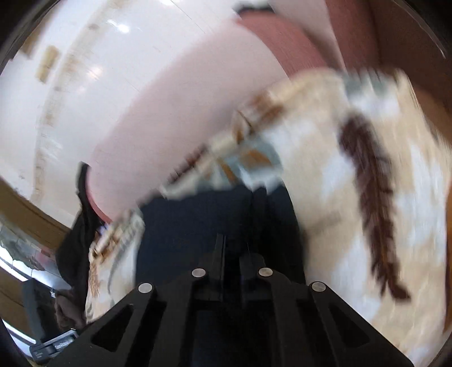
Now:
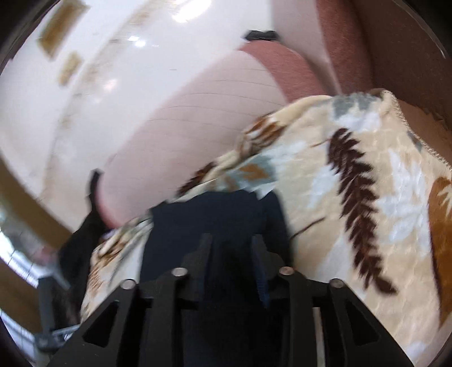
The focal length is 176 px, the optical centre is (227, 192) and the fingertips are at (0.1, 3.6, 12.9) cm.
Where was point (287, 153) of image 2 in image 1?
[292, 136]
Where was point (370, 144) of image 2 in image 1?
[388, 131]
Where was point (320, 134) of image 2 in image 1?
[330, 117]
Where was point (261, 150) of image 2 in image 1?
[261, 133]
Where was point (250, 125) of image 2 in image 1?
[246, 102]
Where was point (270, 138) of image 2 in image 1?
[271, 119]
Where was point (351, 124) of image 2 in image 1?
[366, 107]
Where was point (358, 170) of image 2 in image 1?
[374, 161]
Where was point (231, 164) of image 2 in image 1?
[228, 148]
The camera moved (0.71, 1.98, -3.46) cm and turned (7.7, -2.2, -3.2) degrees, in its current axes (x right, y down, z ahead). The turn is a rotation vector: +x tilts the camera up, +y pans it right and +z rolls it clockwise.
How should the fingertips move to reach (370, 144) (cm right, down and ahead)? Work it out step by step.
Match in image 1: (388, 131)
Lens distortion: too large to triangulate
Depth by eye ≈ 15.6 cm
Right of the camera ≈ 17.5 cm
Down from the camera ≈ -5.8 cm
From the fingertips = (right, down, depth) − fingertips = (17.5, -5.8, 15.6) − (0.1, 3.6, 12.9) = (17.4, -9.4, 2.7) cm
Between the fingers? no
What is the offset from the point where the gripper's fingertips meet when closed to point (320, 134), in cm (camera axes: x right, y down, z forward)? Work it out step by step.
Match in image 1: (330, 117)
Lens distortion: too large to triangulate
Depth by eye ≈ 24.0 cm
Right of the camera ≈ 14.7 cm
Down from the camera ≈ -9.1 cm
From the fingertips = (right, down, depth) − fingertips = (14.7, -9.1, 24.0) − (0.1, 3.6, 12.9) = (14.6, -12.7, 11.1) cm
Between the fingers? no
